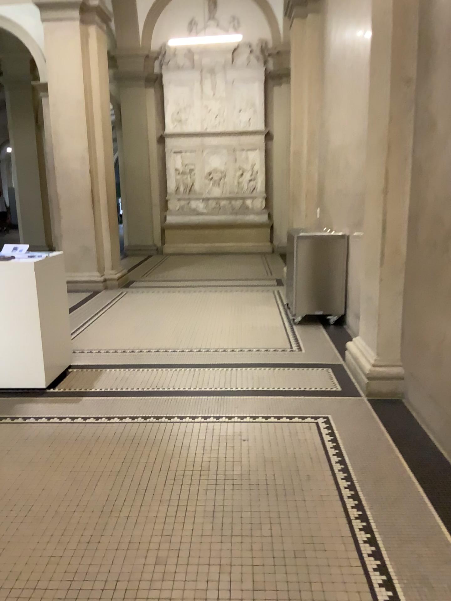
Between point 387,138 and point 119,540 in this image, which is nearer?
point 119,540

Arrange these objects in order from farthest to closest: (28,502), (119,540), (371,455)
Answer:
1. (371,455)
2. (28,502)
3. (119,540)

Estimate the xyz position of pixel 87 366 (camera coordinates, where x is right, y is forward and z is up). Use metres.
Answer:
(-1.20, 4.36, -0.63)

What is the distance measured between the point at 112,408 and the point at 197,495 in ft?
4.04

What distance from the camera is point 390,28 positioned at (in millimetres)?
3236

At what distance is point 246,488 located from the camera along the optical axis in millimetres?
2498

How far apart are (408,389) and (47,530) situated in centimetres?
248

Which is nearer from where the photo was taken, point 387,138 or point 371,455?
point 371,455

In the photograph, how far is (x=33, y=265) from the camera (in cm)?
368

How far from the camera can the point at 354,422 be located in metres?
3.17

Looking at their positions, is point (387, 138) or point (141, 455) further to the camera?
point (387, 138)

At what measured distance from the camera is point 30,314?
3709mm

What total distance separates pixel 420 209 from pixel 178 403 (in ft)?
6.90

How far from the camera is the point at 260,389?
12.3ft

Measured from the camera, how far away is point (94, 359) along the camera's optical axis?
4.50m

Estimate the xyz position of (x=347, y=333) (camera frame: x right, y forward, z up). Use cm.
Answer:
(119, 481, -38)

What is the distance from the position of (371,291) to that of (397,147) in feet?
3.39

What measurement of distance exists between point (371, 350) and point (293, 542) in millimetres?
1881

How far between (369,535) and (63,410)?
2180mm

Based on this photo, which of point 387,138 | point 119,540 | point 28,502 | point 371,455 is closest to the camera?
point 119,540

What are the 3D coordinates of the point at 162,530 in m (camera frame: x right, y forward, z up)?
(-0.27, 2.19, -1.04)

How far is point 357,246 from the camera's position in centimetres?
456

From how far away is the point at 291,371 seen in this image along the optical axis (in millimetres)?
4117
